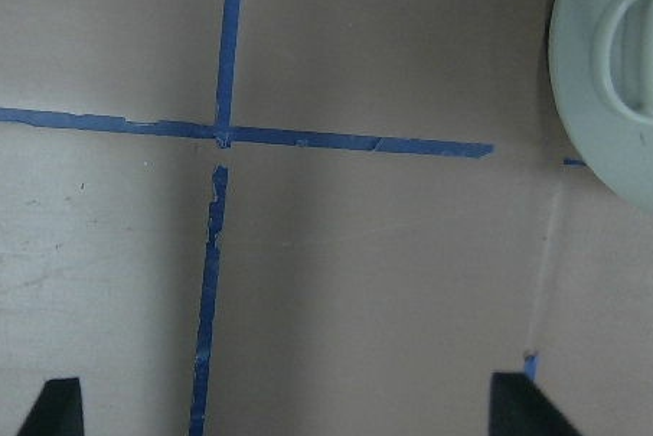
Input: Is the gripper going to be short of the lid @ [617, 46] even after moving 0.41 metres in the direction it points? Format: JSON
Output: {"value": false}
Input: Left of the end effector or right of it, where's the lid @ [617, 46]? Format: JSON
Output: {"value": "right"}
